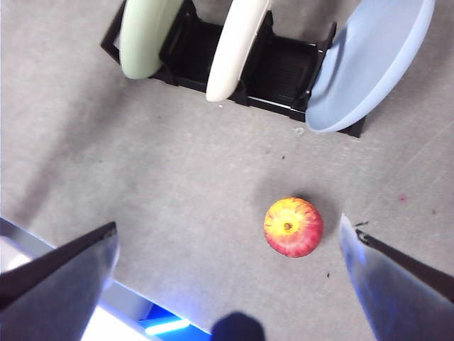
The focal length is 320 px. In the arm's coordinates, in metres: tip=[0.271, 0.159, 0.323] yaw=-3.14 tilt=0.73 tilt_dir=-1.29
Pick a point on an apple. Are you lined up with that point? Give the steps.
Apple: at (292, 226)
Spot straight below the gripper: (285, 263)
Error right in the image ≈ 0.015 m
Error up in the image ≈ 0.038 m
Image right, in the arm's axes = (cos(yaw), sin(yaw)) = (cos(-3.14), sin(-3.14)) = (-1.000, -0.002)
Image up, in the arm's axes = (-sin(yaw), cos(yaw)) = (0.002, -1.000)
Move = error right * image right + error up * image up = 0.015 * (-1.000, -0.002) + 0.038 * (0.002, -1.000) = (-0.015, -0.038) m
Goal = tip + move = (0.271, 0.159) + (-0.015, -0.038) = (0.256, 0.121) m
Length of the move = sqrt((-0.015)^2 + (-0.038)^2) = 0.041 m
Lined up (within 0.02 m)? 0.041 >= 0.02, so no
